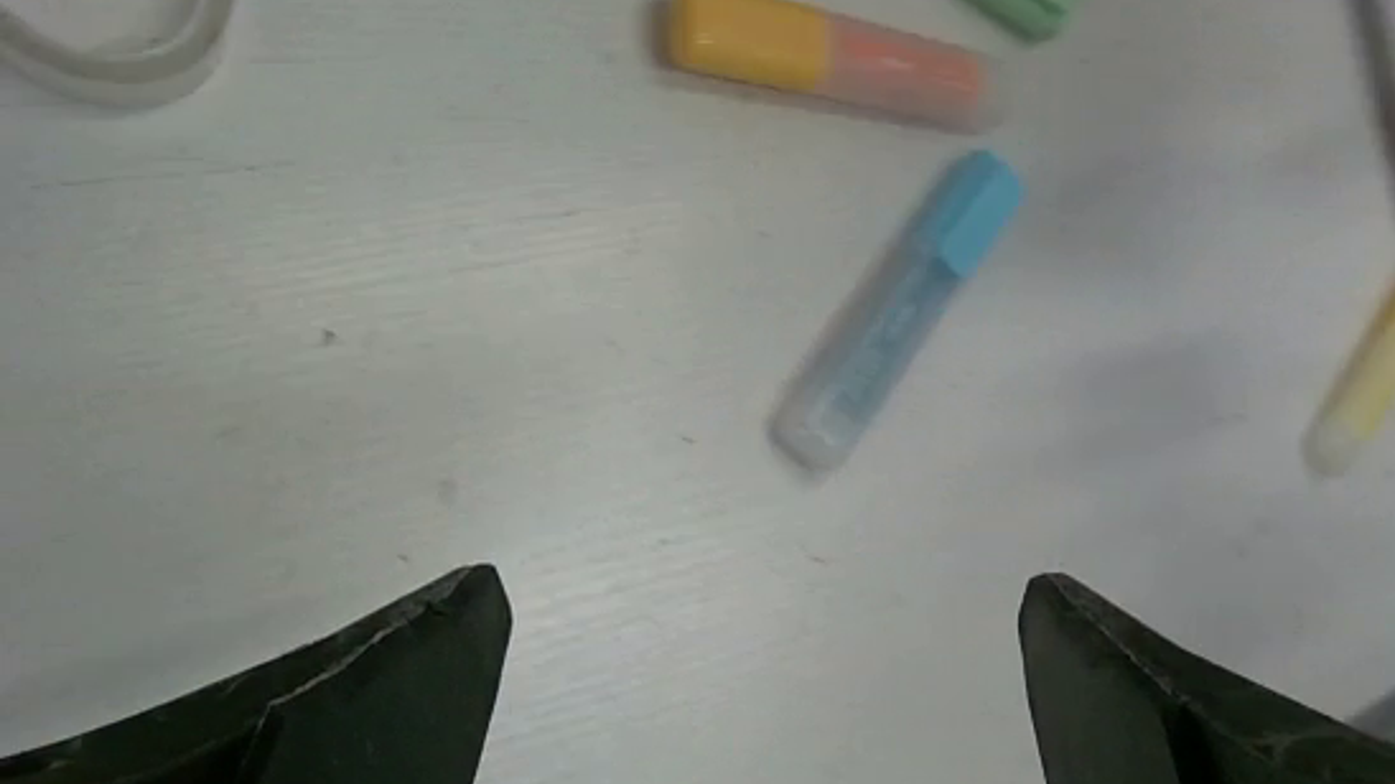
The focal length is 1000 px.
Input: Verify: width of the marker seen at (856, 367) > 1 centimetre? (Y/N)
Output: Y.
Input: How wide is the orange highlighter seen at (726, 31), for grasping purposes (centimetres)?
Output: 2.3 centimetres.
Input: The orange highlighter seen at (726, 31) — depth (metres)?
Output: 0.261 metres.
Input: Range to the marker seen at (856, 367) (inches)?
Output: 11.6 inches.
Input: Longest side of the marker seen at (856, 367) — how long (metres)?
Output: 0.116 metres.
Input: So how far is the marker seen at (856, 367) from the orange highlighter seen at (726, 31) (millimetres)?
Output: 98 millimetres.
